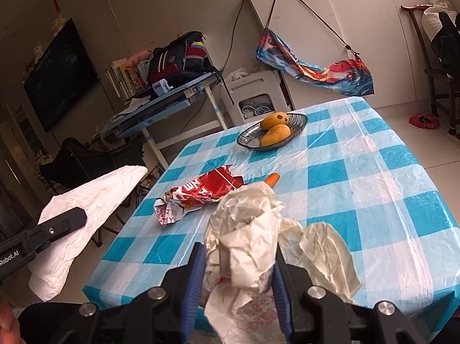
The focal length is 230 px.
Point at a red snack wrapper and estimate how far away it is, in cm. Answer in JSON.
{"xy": [187, 197], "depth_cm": 33.2}
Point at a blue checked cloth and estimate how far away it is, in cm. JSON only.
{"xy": [349, 174], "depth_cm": 27.2}
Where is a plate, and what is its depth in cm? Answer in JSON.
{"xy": [250, 136], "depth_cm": 48.8}
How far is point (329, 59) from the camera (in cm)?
102.5
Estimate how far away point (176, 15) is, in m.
1.19
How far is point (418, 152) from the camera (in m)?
0.82
